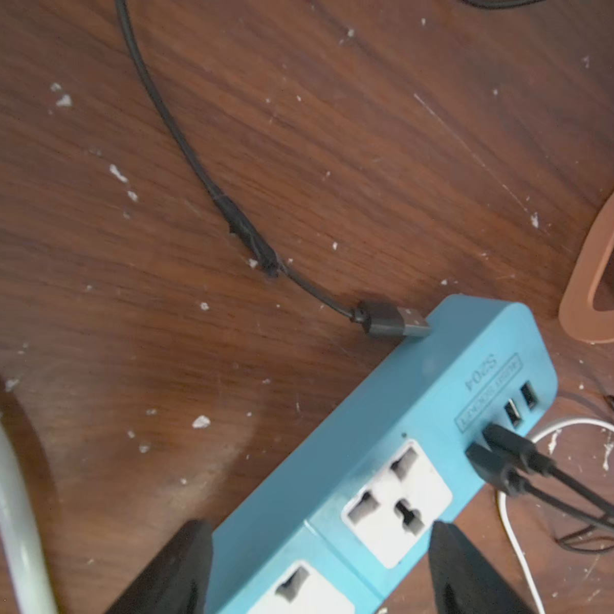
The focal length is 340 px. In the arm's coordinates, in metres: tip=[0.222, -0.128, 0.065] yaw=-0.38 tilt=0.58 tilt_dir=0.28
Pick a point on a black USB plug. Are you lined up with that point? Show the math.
Black USB plug: pixel (387, 321)
Where the gripper would land: (266, 448)
Offset right in the picture ≈ 0.042 m
Offset up in the picture ≈ 0.046 m
Picture right, in the arm's axes = (cos(yaw), sin(yaw)) = (cos(-0.38), sin(-0.38)) = (0.929, -0.371)
Picture up, in the arm's axes = (-sin(yaw), cos(yaw)) = (0.371, 0.929)
Move = offset right × picture right + offset up × picture up = 0.042 × (0.929, -0.371) + 0.046 × (0.371, 0.929) = (0.056, 0.027) m
Target = tip + move = (0.222, -0.128) + (0.056, 0.027) = (0.278, -0.101) m
Length of the move = √(0.056² + 0.027²) = 0.062 m
Lined up (within 0.02 m)? 0.062 ≥ 0.02, so no
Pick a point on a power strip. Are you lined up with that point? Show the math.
Power strip: pixel (322, 542)
Where the gripper would land: (266, 448)
Offset right in the picture ≈ 0.006 m
Offset up in the picture ≈ -0.016 m
Picture right, in the arm's axes = (cos(yaw), sin(yaw)) = (cos(-0.38), sin(-0.38)) = (0.929, -0.371)
Picture up, in the arm's axes = (-sin(yaw), cos(yaw)) = (0.371, 0.929)
Move = offset right × picture right + offset up × picture up = 0.006 × (0.929, -0.371) + (-0.016) × (0.371, 0.929) = (0.000, -0.017) m
Target = tip + move = (0.222, -0.128) + (0.000, -0.017) = (0.222, -0.145) m
Length of the move = √(0.000² + (-0.017)²) = 0.017 m
Lined up (within 0.02 m)? 0.017 < 0.02, so yes
